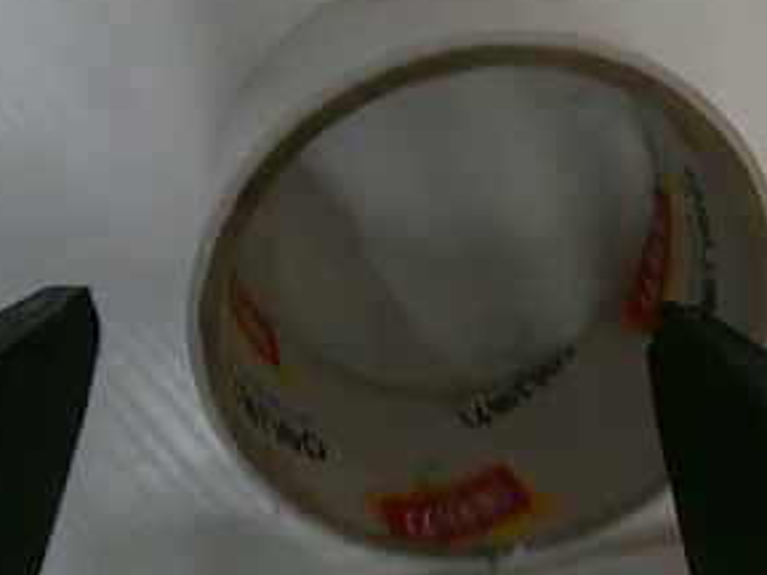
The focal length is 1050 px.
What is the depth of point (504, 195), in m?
0.189
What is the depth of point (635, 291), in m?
0.194
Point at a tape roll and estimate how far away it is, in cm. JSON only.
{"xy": [422, 459], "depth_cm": 17.5}
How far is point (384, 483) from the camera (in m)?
0.166
